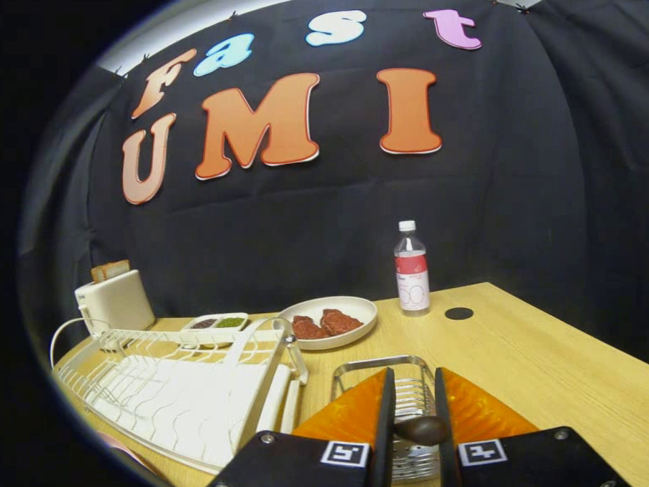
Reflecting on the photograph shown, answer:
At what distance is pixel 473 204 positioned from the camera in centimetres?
60.8

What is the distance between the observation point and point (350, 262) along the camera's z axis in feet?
2.173

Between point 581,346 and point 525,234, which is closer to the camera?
point 581,346

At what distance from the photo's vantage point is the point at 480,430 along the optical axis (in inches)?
2.50

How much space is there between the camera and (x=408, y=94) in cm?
60.1

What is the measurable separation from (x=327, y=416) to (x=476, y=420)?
0.200 feet

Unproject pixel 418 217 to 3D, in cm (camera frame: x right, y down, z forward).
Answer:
(22.4, -7.3, 63.1)

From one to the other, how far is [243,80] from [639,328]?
4.372ft

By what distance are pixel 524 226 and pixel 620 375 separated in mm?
559

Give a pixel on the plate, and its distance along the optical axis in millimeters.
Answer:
[362,309], 513 millimeters

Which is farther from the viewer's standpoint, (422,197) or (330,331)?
(422,197)

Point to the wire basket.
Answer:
(405, 382)

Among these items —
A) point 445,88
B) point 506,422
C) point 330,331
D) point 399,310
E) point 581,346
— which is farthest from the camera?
point 445,88

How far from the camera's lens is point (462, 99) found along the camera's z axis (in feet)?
1.906

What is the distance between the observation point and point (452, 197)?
0.615 metres

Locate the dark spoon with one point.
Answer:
(421, 429)

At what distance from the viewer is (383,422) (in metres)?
0.085

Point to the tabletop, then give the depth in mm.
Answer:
(563, 374), 182 mm

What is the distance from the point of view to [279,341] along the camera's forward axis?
292 millimetres

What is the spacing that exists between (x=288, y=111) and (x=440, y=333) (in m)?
0.684

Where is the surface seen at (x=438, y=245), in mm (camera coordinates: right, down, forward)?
(279, 4, 632)
